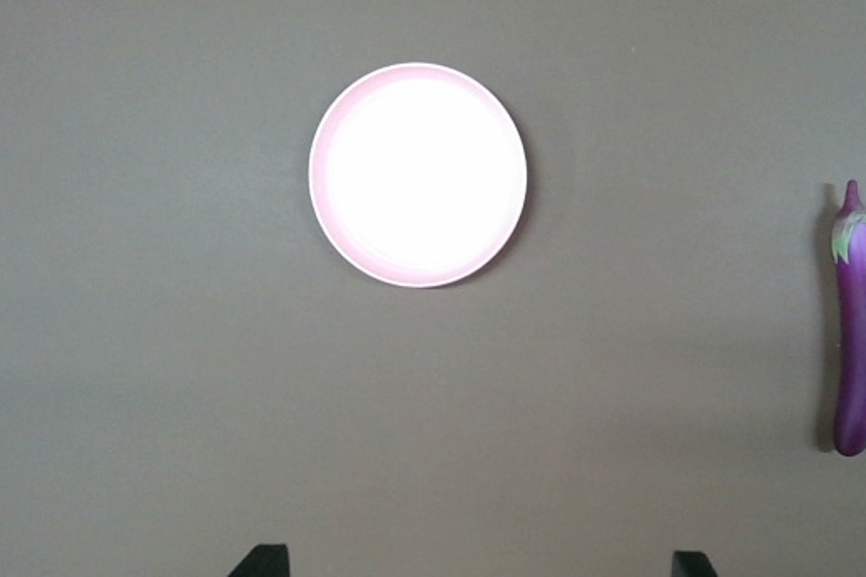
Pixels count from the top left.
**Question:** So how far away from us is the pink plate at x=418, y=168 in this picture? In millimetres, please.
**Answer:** 598mm.

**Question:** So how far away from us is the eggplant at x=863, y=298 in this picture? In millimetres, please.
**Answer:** 572mm.

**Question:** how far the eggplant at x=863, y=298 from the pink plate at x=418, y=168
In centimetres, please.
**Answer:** 41.8cm.

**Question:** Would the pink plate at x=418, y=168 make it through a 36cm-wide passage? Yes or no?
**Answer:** Yes.

